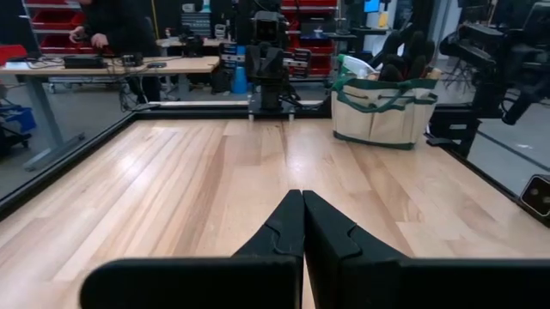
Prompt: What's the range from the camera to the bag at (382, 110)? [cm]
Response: 53.0 cm

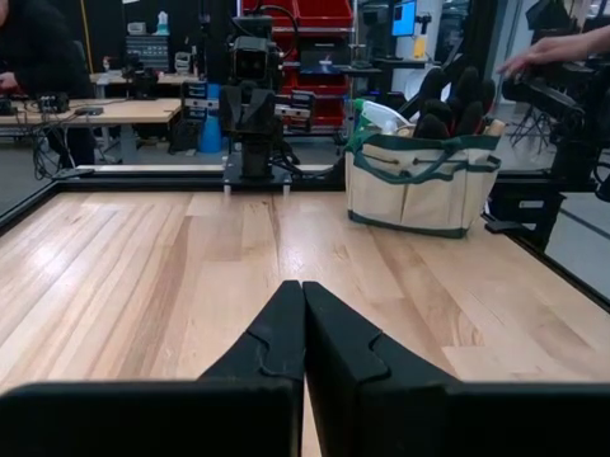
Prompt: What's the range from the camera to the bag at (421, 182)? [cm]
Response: 53.8 cm

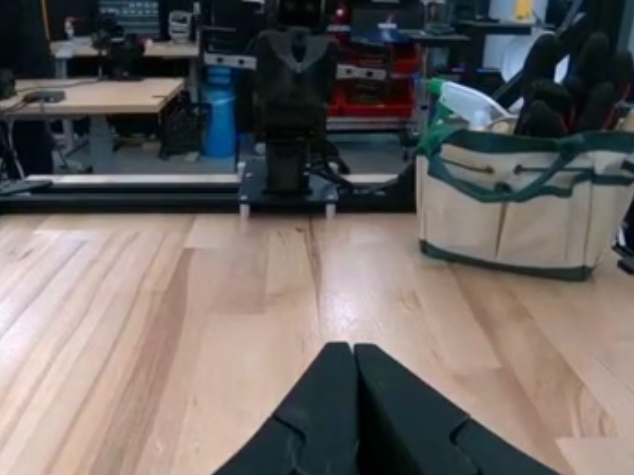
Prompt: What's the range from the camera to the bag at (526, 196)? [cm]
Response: 53.6 cm

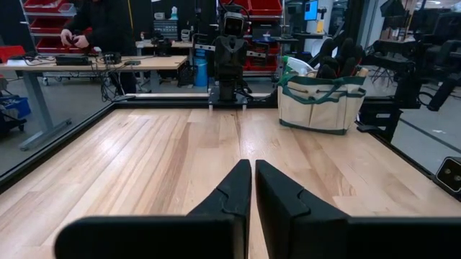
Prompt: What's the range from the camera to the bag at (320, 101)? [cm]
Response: 53.6 cm

